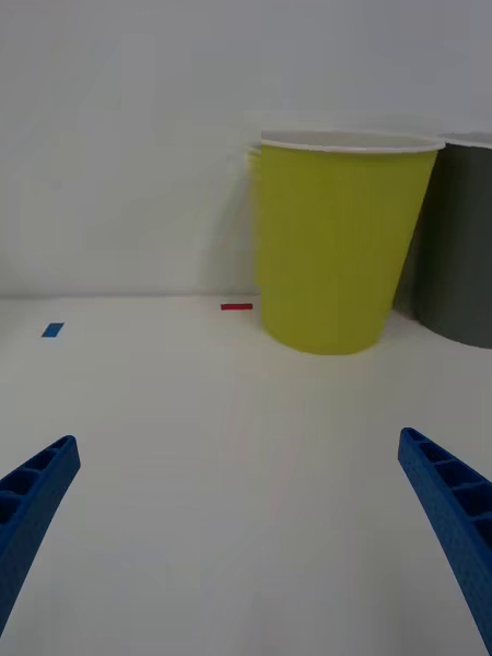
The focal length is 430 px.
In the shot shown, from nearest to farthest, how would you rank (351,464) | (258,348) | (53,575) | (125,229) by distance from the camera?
(53,575) → (351,464) → (258,348) → (125,229)

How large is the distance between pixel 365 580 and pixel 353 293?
27.5 cm

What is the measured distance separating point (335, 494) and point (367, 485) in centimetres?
2.9

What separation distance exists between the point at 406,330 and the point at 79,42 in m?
0.523

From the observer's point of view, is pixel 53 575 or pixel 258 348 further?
pixel 258 348

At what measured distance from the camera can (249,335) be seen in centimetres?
54.3

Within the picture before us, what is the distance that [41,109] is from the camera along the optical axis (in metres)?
0.509

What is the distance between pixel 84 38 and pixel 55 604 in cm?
54.8

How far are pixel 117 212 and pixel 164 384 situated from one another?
262 mm

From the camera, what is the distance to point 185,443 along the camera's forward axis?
0.377 m

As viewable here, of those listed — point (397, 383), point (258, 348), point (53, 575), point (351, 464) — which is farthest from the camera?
point (258, 348)

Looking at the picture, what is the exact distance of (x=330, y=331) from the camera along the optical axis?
0.487 meters

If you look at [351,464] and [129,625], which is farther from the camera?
[351,464]

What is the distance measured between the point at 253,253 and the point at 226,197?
8.7cm

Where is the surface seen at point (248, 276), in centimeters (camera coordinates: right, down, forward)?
(0.4, -7.6, 63.1)

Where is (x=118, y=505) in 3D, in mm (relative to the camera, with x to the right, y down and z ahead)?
(-95, 133, 320)

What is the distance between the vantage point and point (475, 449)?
1.225ft

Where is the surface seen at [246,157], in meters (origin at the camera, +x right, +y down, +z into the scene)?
(0.001, -0.220, 0.552)

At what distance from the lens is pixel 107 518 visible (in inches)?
12.24

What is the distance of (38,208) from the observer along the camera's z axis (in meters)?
0.563

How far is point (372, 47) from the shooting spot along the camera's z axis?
1.657 feet

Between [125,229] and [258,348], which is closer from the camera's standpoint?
[258,348]

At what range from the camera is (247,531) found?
0.303m
